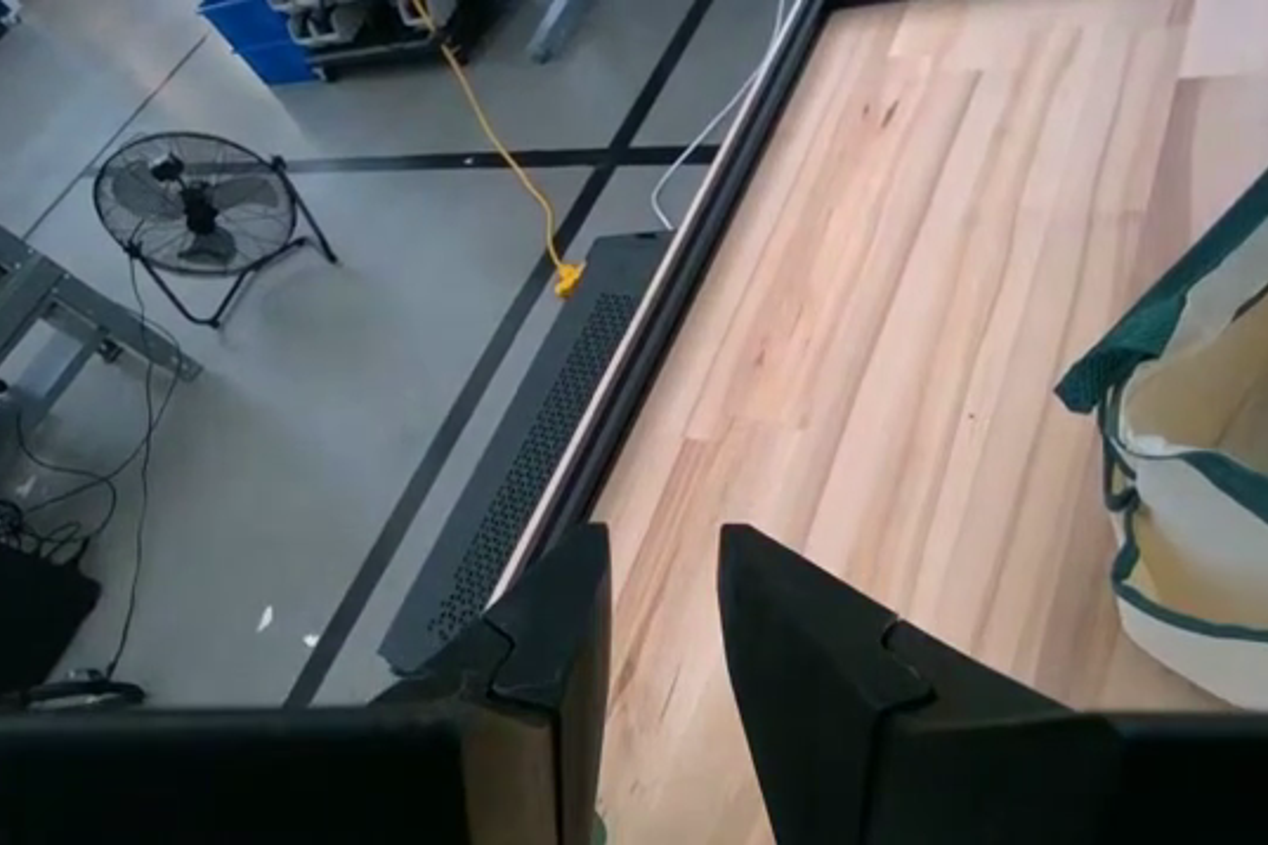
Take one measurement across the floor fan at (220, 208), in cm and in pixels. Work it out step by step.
Real span: about 54.7 cm
Edges: (133, 258), (285, 173)
Span in the image = sqrt((285 - 133)^2 + (258 - 173)^2) = 174 px
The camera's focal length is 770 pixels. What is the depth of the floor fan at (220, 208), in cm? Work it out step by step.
Distance = focal length * real span / span in the image = 770 * 54.7 / 174 = 242.1 cm
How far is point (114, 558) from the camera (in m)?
2.164
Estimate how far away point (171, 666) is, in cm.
184.2
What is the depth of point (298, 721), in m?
0.037
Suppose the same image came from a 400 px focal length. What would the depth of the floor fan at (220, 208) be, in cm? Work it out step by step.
Distance = focal length * real span / span in the image = 400 * 54.7 / 174 = 125.7 cm
